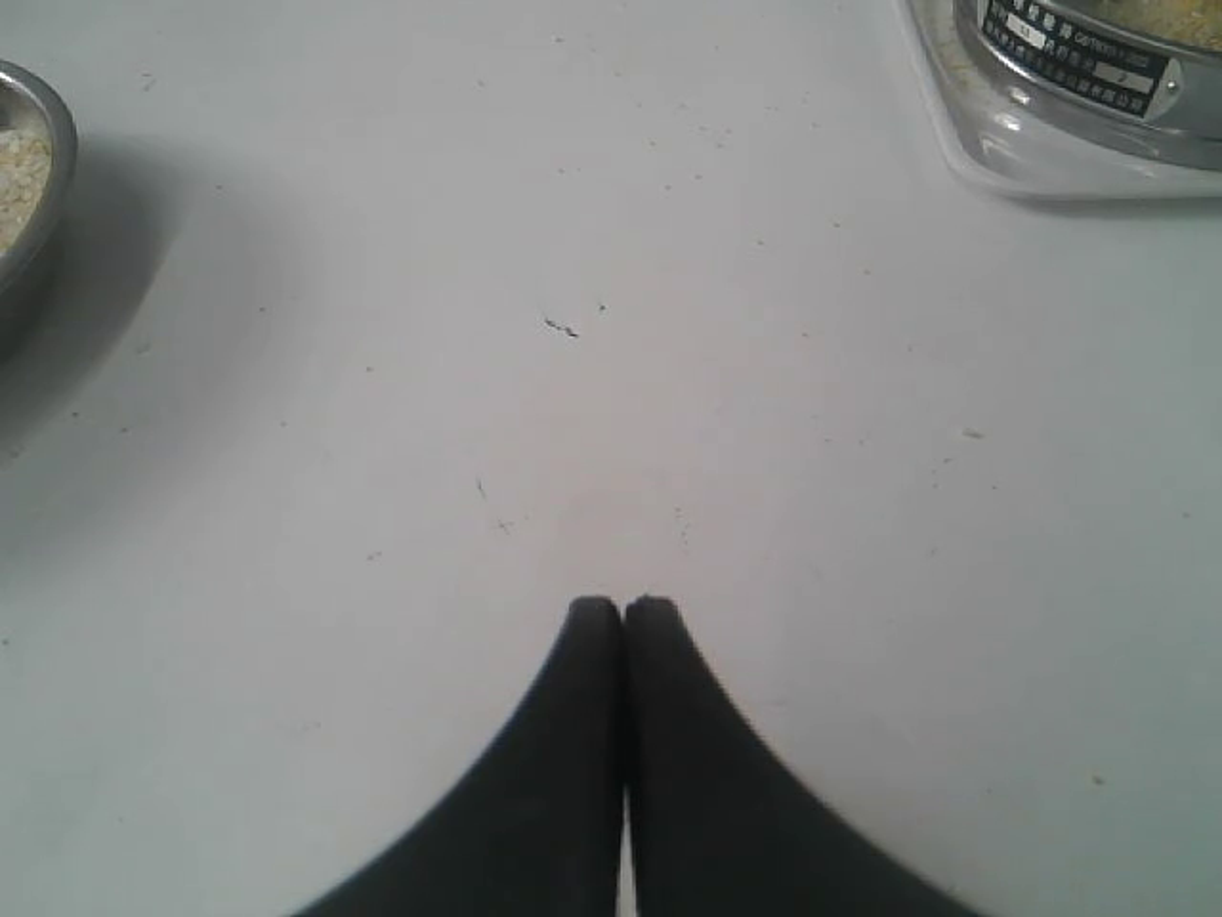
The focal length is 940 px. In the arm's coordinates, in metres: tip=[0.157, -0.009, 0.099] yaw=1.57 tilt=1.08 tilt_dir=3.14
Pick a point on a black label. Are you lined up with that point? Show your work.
Black label: at (1104, 71)
Going straight down, the gripper lands at: (612, 899)
Error right in the image ≈ 0.179 m
Error up in the image ≈ 0.269 m
Image right, in the arm's axes = (cos(yaw), sin(yaw)) = (cos(1.57), sin(1.57)) = (0.001, 1.000)
Image up, in the arm's axes = (-sin(yaw), cos(yaw)) = (-1.000, 0.001)
Move = error right * image right + error up * image up = 0.179 * (0.001, 1.000) + 0.269 * (-1.000, 0.001) = (-0.269, 0.179) m
Target = tip + move = (0.157, -0.009) + (-0.269, 0.179) = (-0.112, 0.170) m
Length of the move = sqrt((-0.269)^2 + 0.179^2) = 0.323 m
Lined up (within 0.02 m)? 0.323 >= 0.02, so no
